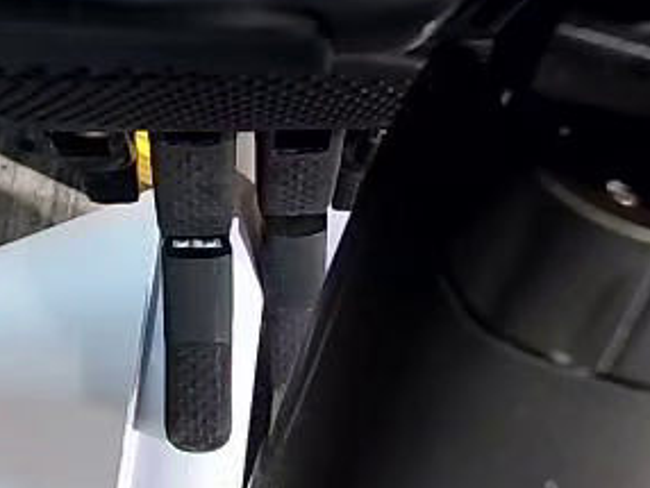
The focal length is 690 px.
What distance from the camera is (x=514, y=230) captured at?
0.05 m

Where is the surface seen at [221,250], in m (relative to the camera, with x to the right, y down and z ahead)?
(-0.025, 0.002, 0.167)

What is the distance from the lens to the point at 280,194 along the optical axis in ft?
0.49

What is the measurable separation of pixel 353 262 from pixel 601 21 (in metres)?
0.03

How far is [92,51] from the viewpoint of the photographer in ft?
0.20

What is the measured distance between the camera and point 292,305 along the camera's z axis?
168mm

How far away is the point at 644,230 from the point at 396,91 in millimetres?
35

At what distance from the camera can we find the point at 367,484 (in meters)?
0.07

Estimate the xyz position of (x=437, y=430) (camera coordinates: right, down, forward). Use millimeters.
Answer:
(10, 16, 60)

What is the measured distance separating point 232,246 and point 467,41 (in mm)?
120

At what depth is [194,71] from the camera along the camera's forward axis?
0.218 ft

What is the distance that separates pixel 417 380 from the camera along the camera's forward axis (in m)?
0.06

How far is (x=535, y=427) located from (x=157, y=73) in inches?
1.99

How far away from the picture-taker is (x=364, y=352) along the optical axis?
0.210 feet

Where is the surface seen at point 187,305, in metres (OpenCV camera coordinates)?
(-0.034, 0.015, 0.168)

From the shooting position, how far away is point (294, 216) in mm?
156

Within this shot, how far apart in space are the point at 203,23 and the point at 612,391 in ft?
0.14

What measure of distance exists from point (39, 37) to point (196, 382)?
0.12 m
